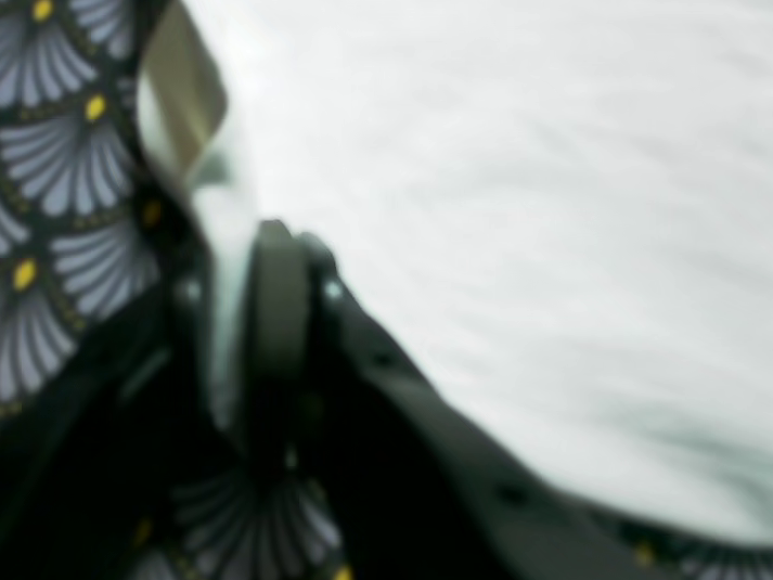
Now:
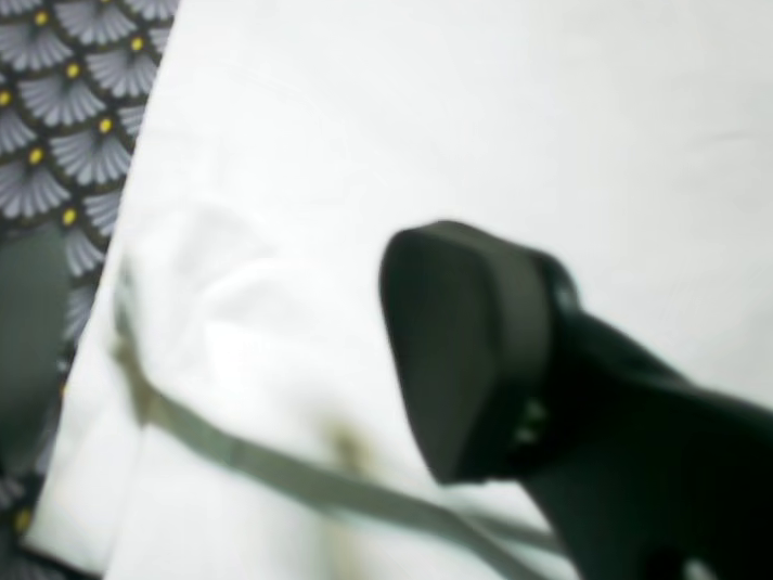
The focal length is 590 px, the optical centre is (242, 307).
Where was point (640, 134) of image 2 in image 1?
out of view
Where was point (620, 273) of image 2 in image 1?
out of view
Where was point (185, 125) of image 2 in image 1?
out of view
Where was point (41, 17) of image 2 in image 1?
out of view
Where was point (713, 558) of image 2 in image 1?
on the gripper
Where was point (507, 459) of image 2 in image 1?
on the gripper
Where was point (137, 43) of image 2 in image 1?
out of view
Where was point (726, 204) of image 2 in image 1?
out of view
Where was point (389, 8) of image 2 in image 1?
out of view
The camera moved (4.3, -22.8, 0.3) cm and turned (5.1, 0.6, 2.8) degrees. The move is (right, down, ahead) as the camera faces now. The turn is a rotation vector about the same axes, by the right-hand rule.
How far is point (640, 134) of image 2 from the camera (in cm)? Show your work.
Same point in image 1: out of view, so can't triangulate
Estimated depth ≈ 25.1 cm
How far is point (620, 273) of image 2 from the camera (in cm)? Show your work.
Same point in image 1: out of view, so can't triangulate
Estimated depth ≈ 22.6 cm
